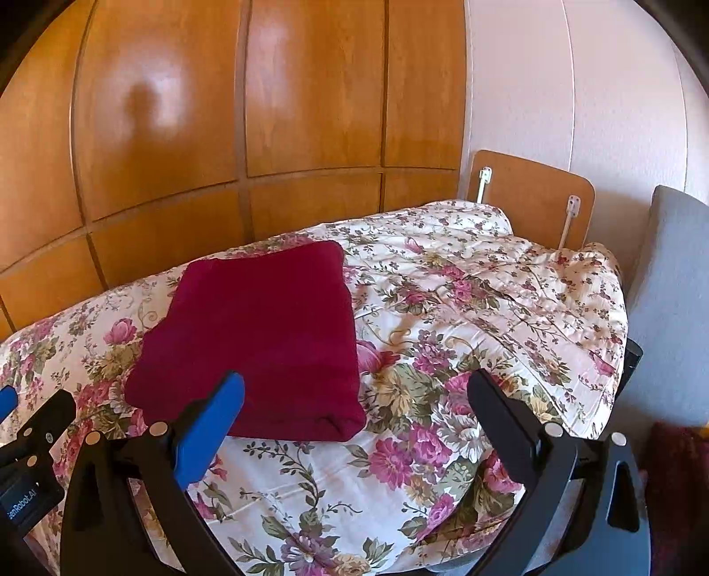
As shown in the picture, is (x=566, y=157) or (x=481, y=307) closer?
(x=481, y=307)

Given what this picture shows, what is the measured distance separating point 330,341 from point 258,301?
3.51 inches

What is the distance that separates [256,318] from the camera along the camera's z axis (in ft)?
0.82

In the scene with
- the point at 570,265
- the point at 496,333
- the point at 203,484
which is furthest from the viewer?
the point at 570,265

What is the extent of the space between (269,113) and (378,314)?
0.51 metres

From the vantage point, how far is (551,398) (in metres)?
0.23

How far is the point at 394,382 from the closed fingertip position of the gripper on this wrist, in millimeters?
141

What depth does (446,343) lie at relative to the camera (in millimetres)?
318

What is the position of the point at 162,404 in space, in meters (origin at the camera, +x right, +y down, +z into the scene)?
(-0.155, 0.087, 0.168)

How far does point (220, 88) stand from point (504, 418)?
2.190ft

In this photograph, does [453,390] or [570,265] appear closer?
[453,390]

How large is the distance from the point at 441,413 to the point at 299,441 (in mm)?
134

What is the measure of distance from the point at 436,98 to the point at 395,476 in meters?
0.97

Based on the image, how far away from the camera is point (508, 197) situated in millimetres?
754

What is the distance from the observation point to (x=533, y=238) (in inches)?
27.73

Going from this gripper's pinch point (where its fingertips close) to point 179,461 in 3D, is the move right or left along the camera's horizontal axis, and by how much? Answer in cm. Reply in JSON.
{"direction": "left", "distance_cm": 5.0}

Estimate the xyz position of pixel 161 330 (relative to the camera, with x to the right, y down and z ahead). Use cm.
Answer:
(-19.0, 3.3, 21.9)

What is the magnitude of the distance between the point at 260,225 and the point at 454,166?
0.73 metres

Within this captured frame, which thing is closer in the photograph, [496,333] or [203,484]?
[203,484]

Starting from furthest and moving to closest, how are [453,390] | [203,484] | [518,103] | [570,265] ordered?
[518,103] > [570,265] > [453,390] > [203,484]

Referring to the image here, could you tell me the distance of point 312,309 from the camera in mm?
270

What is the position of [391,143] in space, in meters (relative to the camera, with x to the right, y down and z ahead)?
(0.111, -0.450, 0.700)

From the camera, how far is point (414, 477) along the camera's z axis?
184mm

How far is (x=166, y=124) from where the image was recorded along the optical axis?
374 millimetres

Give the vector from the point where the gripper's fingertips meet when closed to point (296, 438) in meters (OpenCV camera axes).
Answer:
(-0.049, 0.081, 0.072)

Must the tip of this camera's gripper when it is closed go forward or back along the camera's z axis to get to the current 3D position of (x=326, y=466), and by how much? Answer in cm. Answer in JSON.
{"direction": "forward", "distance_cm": 5.9}

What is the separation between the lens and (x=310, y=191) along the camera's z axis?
0.65 meters
